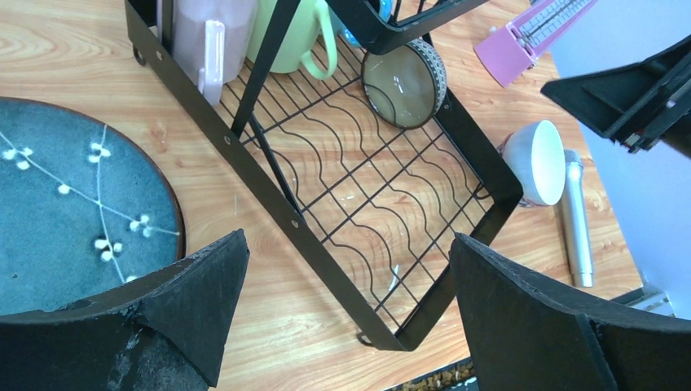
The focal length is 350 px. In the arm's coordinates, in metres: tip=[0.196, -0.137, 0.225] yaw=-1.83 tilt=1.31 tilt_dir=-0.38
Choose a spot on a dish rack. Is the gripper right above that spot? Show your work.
Dish rack: pixel (367, 189)
Where the gripper would land: (247, 296)
Offset right in the image ≈ 0.127 m
Offset up in the image ≈ 0.136 m
Image right, in the arm's axes = (cos(yaw), sin(yaw)) = (cos(-1.83), sin(-1.83)) = (-0.256, -0.967)
Image up, in the arm's axes = (-sin(yaw), cos(yaw)) = (0.967, -0.256)
Move = offset right × image right + offset up × image up = 0.127 × (-0.256, -0.967) + 0.136 × (0.967, -0.256) = (0.099, -0.158) m
Target = tip + move = (0.196, -0.137) + (0.099, -0.158) = (0.295, -0.295) m
Length of the move = √(0.099² + (-0.158)²) = 0.186 m
Lined up (within 0.02 m)? 0.186 ≥ 0.02, so no
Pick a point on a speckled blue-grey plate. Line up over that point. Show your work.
Speckled blue-grey plate: pixel (92, 226)
Where the gripper would land: (247, 296)
Offset right in the image ≈ -0.127 m
Offset up in the image ≈ 0.037 m
Image right, in the arm's axes = (cos(yaw), sin(yaw)) = (cos(-1.83), sin(-1.83)) = (-0.256, -0.967)
Image up, in the arm's axes = (-sin(yaw), cos(yaw)) = (0.967, -0.256)
Move = offset right × image right + offset up × image up = -0.127 × (-0.256, -0.967) + 0.037 × (0.967, -0.256) = (0.068, 0.113) m
Target = tip + move = (0.196, -0.137) + (0.068, 0.113) = (0.264, -0.024) m
Length of the move = √(0.068² + 0.113²) = 0.132 m
Lined up before moving (within 0.02 m)? 0.132 ≥ 0.02, so no
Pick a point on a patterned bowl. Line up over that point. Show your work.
Patterned bowl: pixel (404, 75)
Where the gripper would land: (247, 296)
Offset right in the image ≈ 0.139 m
Offset up in the image ≈ 0.260 m
Image right, in the arm's axes = (cos(yaw), sin(yaw)) = (cos(-1.83), sin(-1.83)) = (-0.256, -0.967)
Image up, in the arm's axes = (-sin(yaw), cos(yaw)) = (0.967, -0.256)
Move = offset right × image right + offset up × image up = 0.139 × (-0.256, -0.967) + 0.260 × (0.967, -0.256) = (0.216, -0.201) m
Target = tip + move = (0.196, -0.137) + (0.216, -0.201) = (0.412, -0.338) m
Length of the move = √(0.216² + (-0.201)²) = 0.295 m
Lined up before moving (within 0.02 m)? 0.295 ≥ 0.02, so no
